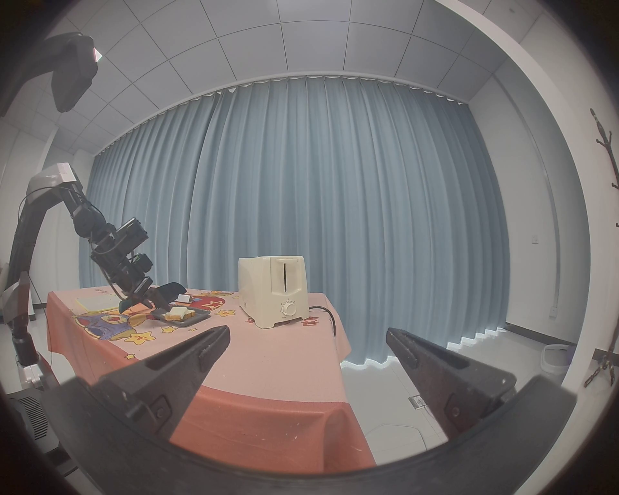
how far away is point (276, 380) from the camera in this shot
Report lengths in feet. 0.6
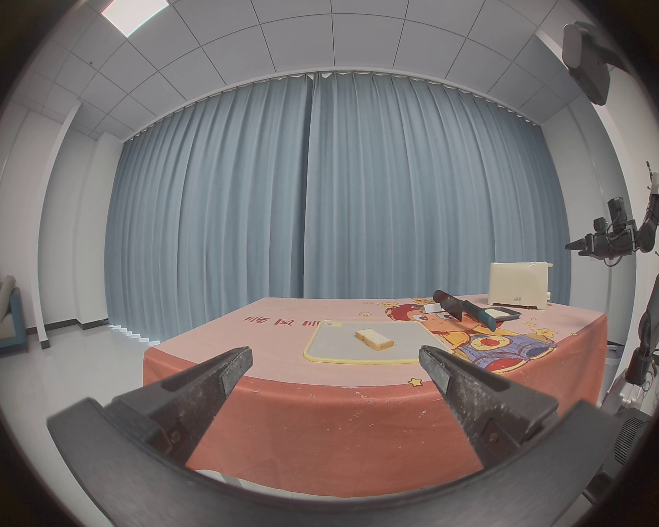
how far away is point (277, 239) from the camera in this shot
Report lengths in feet. 4.2
